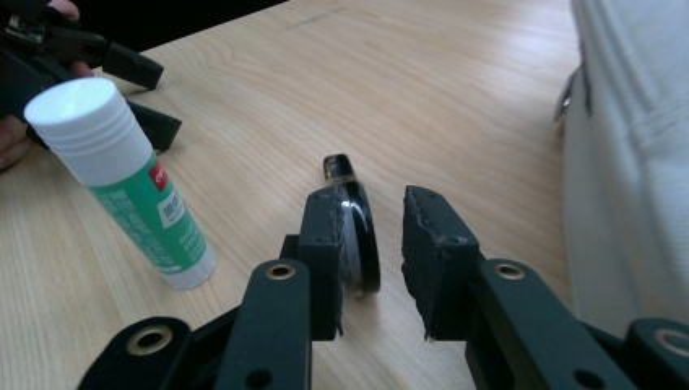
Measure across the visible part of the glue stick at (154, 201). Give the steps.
Actual size ~ 9.6 cm
Opposite edges: (57, 86), (212, 270)
Apparent size = sqrt((212 - 57)**2 + (270 - 86)**2) = 241 px
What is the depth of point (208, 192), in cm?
21.2
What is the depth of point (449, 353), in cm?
13.9
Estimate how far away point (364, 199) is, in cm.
12.5
